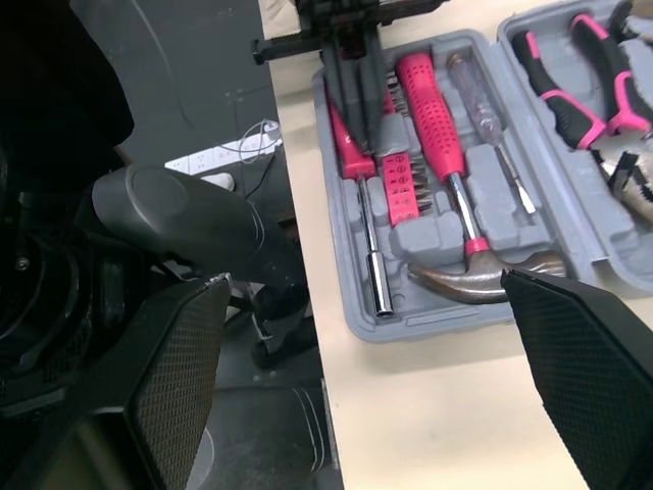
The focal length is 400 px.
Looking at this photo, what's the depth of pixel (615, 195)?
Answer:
21 cm.
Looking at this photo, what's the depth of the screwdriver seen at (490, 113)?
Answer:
25 cm.
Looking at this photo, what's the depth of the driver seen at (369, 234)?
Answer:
23 cm.
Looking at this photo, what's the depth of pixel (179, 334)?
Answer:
7 cm.
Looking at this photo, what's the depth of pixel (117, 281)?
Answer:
30 cm.
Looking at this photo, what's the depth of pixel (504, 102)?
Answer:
25 cm.
